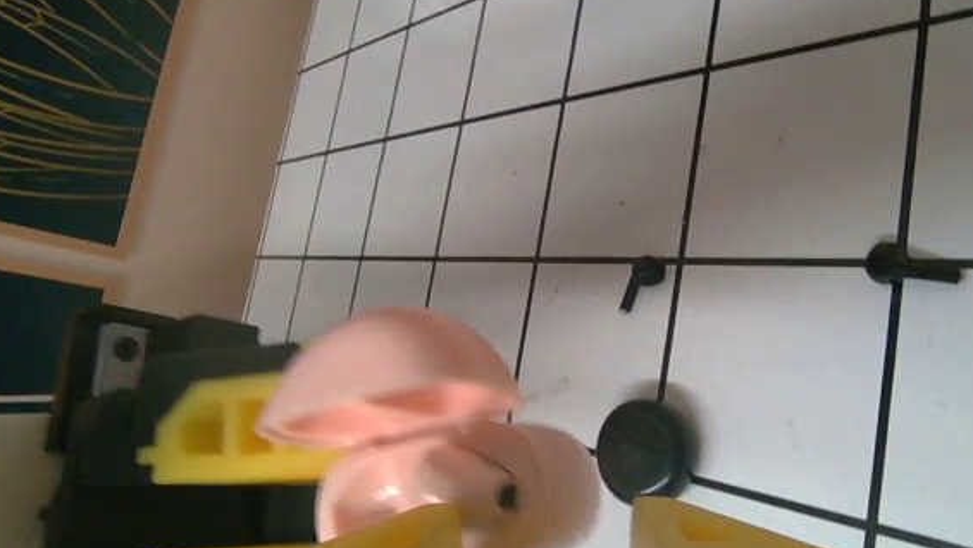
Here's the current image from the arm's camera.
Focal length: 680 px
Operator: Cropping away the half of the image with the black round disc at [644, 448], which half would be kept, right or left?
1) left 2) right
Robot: 1) left
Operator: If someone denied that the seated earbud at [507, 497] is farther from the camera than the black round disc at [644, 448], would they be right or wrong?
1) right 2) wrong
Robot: 1) right
